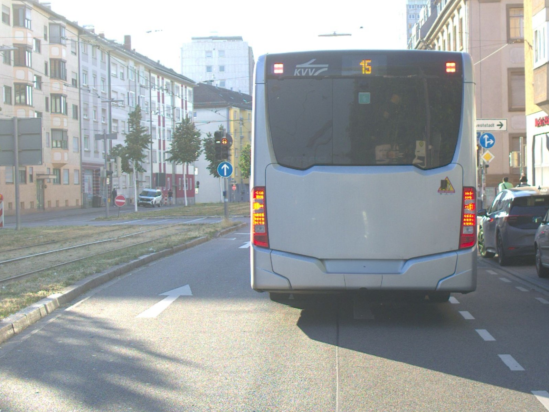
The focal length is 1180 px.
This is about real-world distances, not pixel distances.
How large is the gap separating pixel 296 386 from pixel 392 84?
4558 mm

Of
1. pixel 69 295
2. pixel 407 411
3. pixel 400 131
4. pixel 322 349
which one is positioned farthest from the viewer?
pixel 69 295

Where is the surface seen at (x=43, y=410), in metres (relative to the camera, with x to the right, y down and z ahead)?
(-1.63, 1.43, 8.29)

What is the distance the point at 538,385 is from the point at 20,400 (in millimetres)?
4077

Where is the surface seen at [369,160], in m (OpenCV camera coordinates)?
(1.03, -0.49, 12.89)

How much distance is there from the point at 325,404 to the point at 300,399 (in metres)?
0.26

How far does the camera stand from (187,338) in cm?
1233

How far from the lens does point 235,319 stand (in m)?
14.2

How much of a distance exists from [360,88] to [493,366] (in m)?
3.68

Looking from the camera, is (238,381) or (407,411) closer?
(407,411)

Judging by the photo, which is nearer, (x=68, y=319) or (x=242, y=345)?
(x=242, y=345)

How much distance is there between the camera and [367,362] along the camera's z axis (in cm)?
1063

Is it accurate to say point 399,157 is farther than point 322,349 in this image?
Yes

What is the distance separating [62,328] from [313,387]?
4854 millimetres

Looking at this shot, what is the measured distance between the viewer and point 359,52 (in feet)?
42.8

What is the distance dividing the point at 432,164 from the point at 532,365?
3.00 metres

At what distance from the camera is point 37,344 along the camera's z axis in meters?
11.9

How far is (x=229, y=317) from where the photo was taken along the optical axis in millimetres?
14405

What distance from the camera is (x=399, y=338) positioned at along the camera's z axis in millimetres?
12480

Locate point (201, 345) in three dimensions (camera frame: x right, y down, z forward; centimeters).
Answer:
(-72, 138, 1176)

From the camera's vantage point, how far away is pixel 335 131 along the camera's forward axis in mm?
12913

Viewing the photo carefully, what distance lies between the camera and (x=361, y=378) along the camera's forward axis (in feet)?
32.2

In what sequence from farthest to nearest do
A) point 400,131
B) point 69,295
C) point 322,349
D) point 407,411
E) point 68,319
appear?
point 69,295
point 68,319
point 400,131
point 322,349
point 407,411
